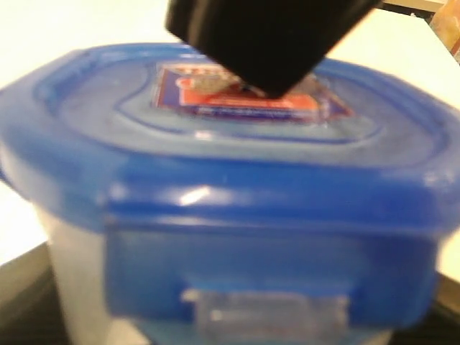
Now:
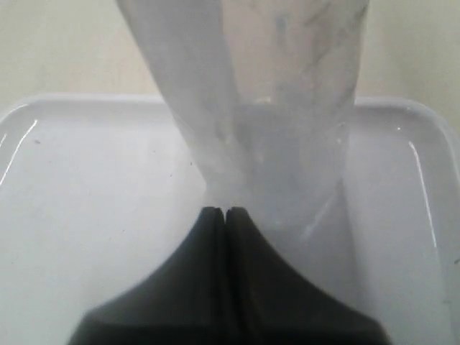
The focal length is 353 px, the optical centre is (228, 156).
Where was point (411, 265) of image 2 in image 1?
out of view
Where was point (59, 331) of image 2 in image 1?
out of view
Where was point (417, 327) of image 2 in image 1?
out of view
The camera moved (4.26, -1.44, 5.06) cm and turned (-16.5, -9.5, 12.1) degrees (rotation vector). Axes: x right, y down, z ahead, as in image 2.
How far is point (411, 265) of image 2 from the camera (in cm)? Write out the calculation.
Same point in image 1: out of view, so can't triangulate
Estimated depth ≈ 15.6 cm
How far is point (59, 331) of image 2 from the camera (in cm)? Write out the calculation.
Same point in image 1: out of view, so can't triangulate
Estimated depth ≈ 16.1 cm
